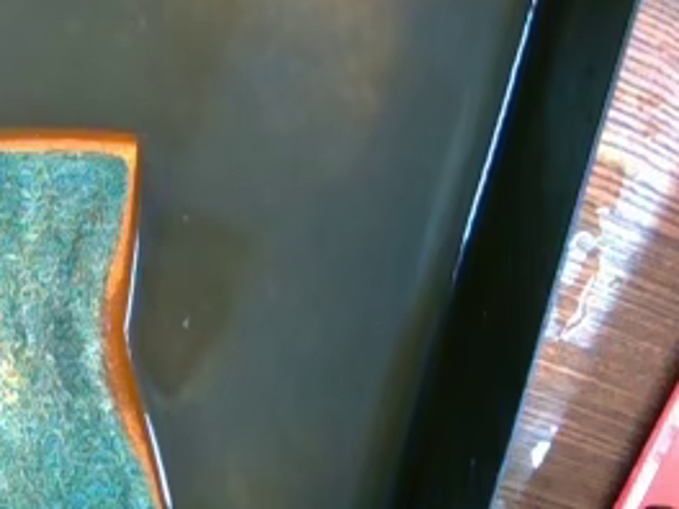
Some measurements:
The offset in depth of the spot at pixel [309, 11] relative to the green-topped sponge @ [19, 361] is 3.8 cm.
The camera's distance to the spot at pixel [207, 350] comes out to 19.9 cm.
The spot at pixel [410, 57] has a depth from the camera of 20.9 cm.
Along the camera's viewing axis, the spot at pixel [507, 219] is 20.7 cm out.
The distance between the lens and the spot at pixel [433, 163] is 21.4 cm.
